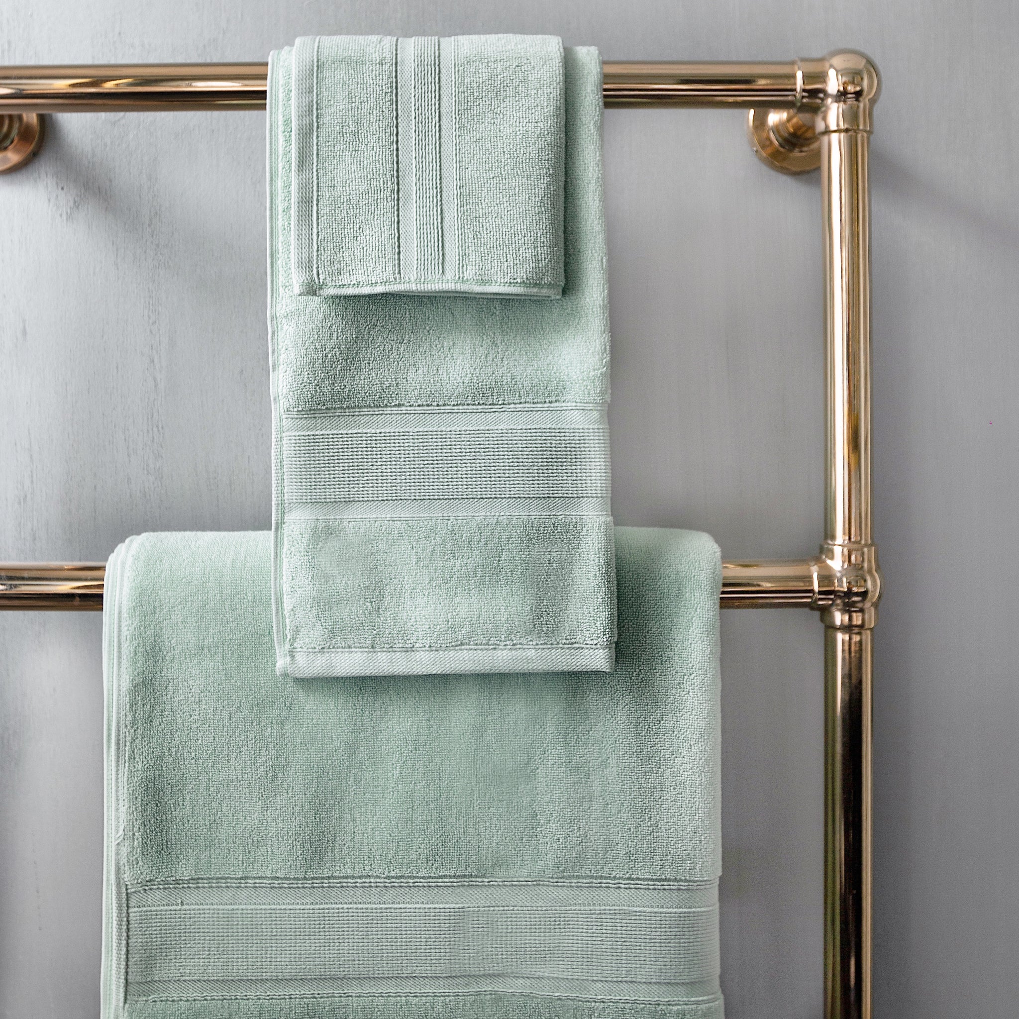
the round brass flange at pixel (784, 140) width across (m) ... 0.055
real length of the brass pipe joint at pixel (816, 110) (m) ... 0.084
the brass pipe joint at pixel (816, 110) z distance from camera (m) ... 0.799
